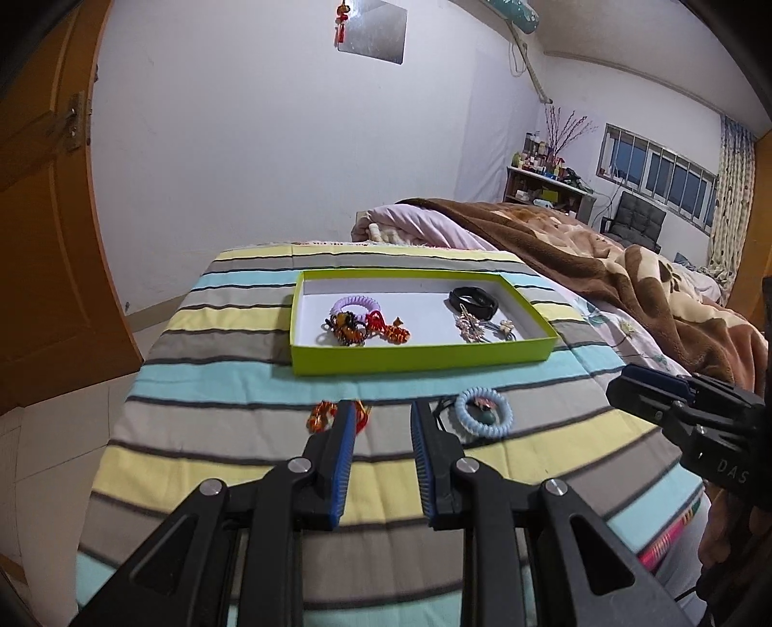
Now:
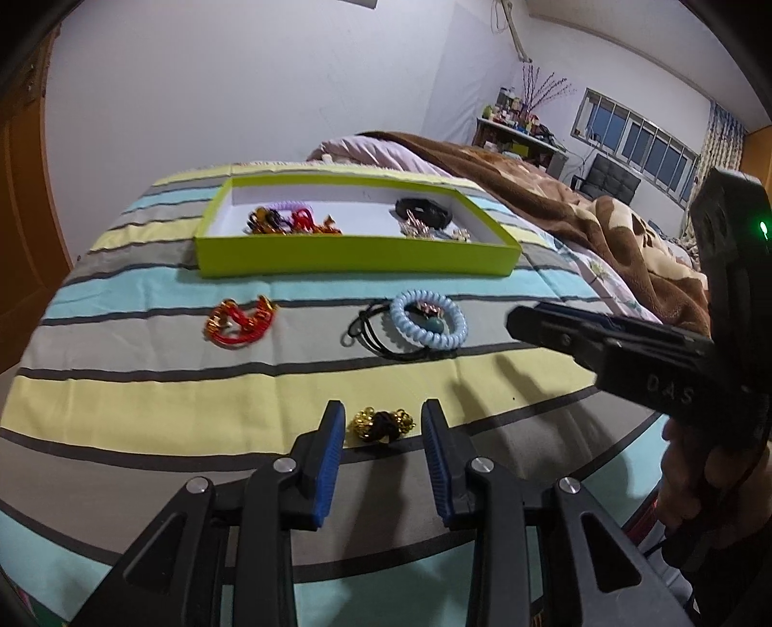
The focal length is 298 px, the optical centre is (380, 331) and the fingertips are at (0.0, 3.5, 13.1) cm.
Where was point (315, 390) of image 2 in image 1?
[403, 474]
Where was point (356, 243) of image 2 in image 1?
[424, 351]
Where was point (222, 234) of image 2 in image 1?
[311, 341]
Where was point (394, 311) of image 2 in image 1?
[458, 409]
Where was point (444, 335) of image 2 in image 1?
[496, 426]
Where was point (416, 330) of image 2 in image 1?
[475, 425]
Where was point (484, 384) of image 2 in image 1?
[524, 462]
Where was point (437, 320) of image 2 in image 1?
[491, 414]
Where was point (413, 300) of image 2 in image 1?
[472, 397]
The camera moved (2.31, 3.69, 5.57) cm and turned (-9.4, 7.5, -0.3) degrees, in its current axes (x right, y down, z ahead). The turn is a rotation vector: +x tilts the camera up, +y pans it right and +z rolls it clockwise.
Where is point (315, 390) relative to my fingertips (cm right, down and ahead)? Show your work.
In image 1: (403, 474)
Lens distortion: too large to triangulate
Estimated depth: about 14.7 cm
Right of the camera = (x - centre x) * depth / focal length = (315 - 380) * 14.7 / 298 = -3.2 cm
Down from the camera = (y - centre y) * depth / focal length = (390 - 331) * 14.7 / 298 = 2.9 cm
Offset = (right, down, depth) - fingertips = (-3.2, 2.9, 14.7) - (0.0, 3.5, 13.1) = (-3.2, -0.6, 1.6) cm
Would closing now pinch that exact spot? no
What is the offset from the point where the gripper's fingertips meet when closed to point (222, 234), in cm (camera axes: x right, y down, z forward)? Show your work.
In image 1: (311, 341)
Lens distortion: too large to triangulate
Estimated depth: about 23.3 cm
Right of the camera: about -14.4 cm
Down from the camera: about -8.8 cm
Offset = (right, down, depth) - fingertips = (-14.4, -8.8, 23.3) - (0.0, 3.5, 13.1) = (-14.4, -12.3, 10.2) cm
Would closing now pinch that exact spot? no
